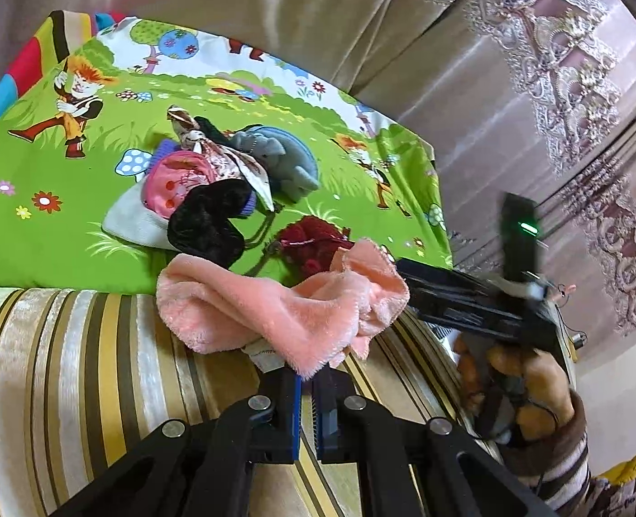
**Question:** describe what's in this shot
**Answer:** A black gripper is at a fluffy pink cloth beside a pile of small fabric items on cartoon-print fabric, with a hand holding another black device at the right.

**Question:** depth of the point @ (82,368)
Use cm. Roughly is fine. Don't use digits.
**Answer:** Nine centimetres

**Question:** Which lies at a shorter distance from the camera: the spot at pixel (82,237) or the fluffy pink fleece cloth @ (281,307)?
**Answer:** The fluffy pink fleece cloth @ (281,307)

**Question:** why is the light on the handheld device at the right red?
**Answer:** it's not red, it's green

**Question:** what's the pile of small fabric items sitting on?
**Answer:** the green cartoon-print fabric

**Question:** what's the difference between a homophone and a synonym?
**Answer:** Homophones sound the same but differ in meaning, while synonyms are different words with similar meanings.

